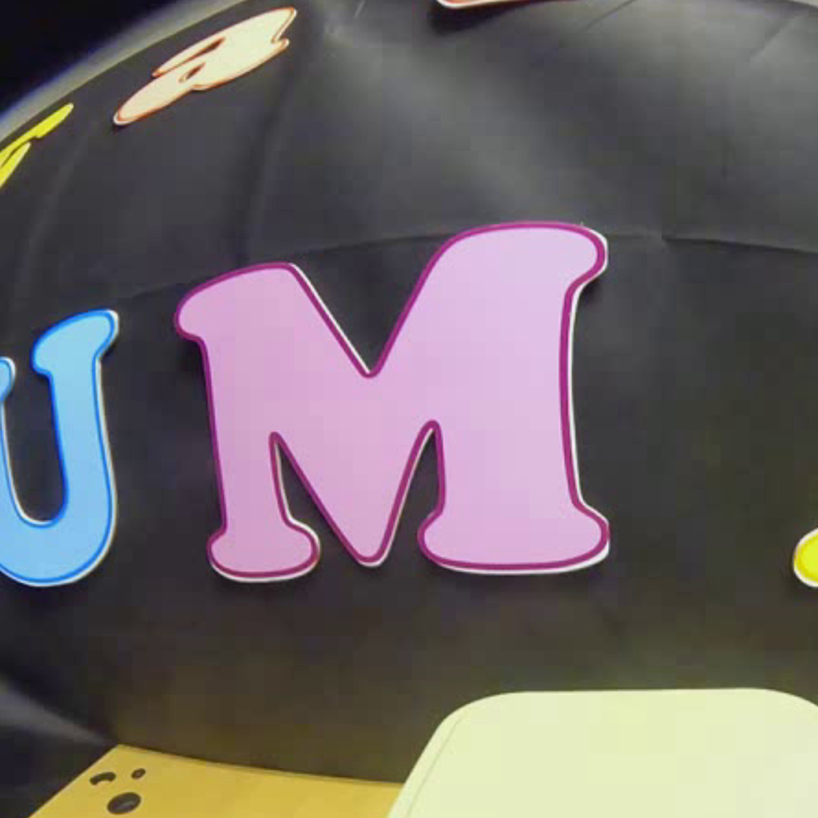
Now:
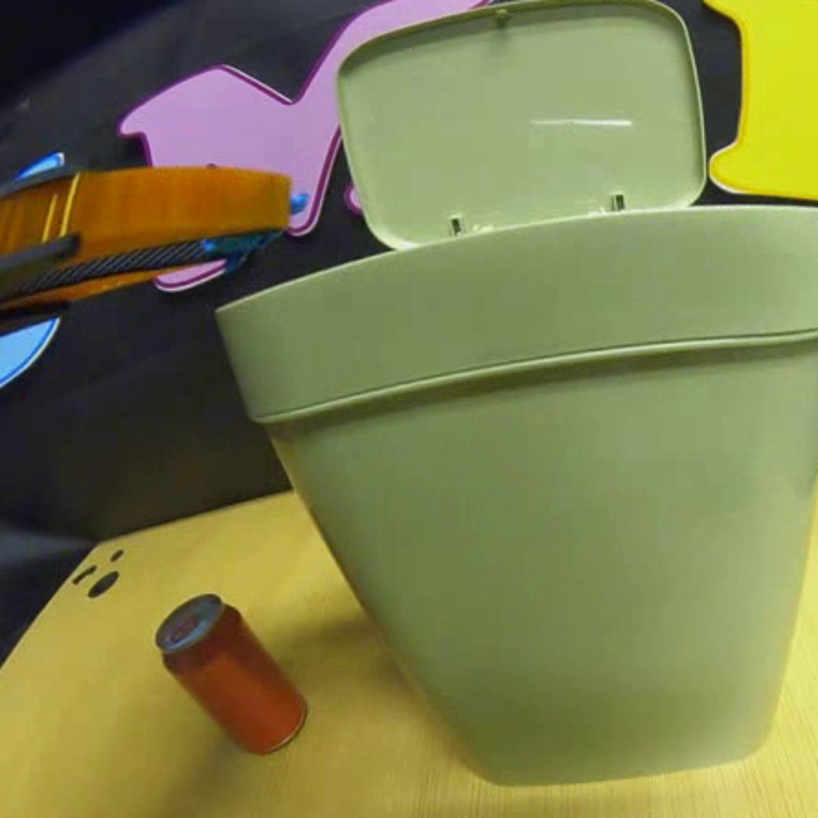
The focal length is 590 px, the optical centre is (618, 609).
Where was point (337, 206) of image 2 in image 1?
[410, 543]
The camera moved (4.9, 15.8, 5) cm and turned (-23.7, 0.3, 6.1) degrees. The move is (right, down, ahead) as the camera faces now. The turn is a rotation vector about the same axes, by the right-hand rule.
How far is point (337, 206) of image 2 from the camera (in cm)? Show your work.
In image 1: (410, 543)
Lens distortion: too large to triangulate
Depth by eye ≈ 32.7 cm
